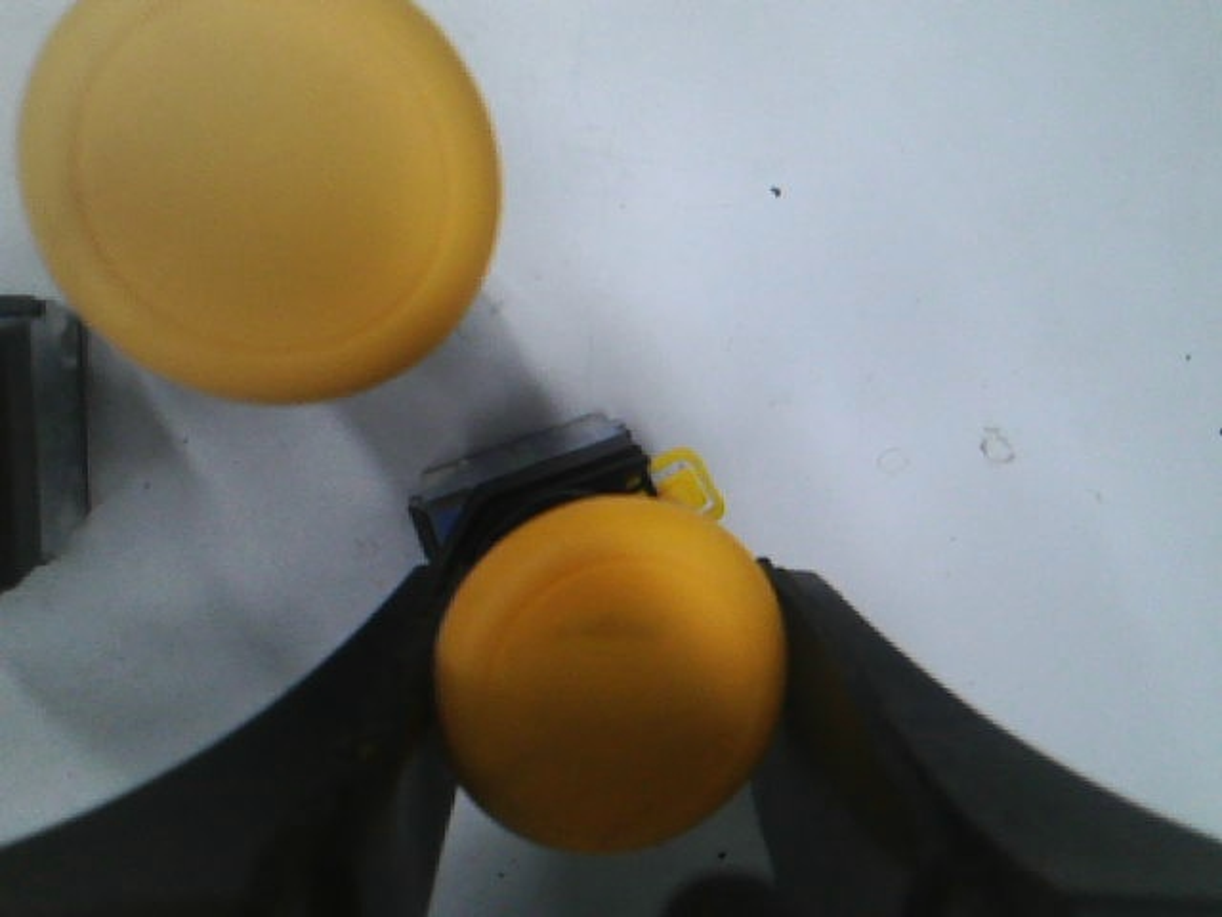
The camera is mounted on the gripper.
Query: open gripper how much for the yellow button at x=611, y=669? Tell me briefly.
Result: 38 mm or so.
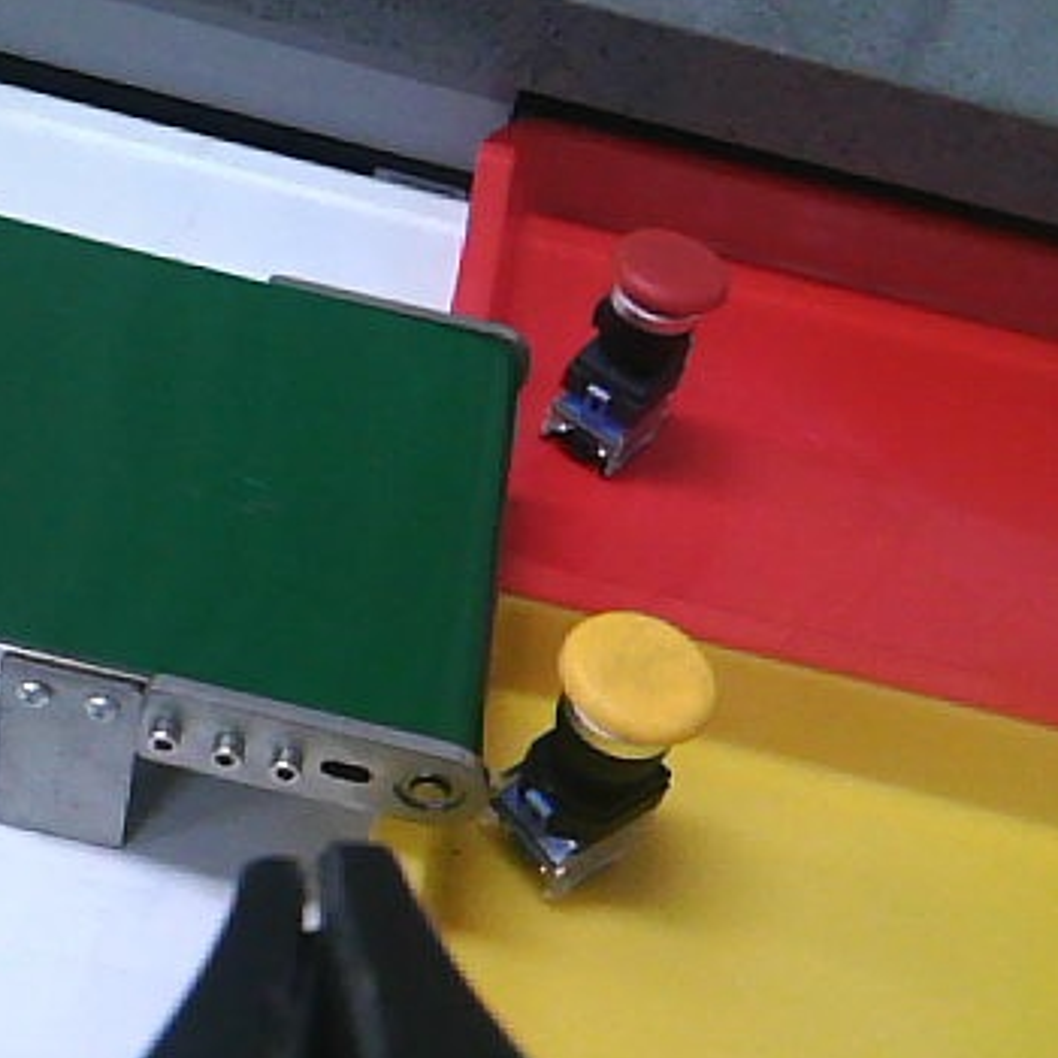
Query: open gripper how much for the red button at x=639, y=340? Tell me briefly.
Result: 34 mm or so.
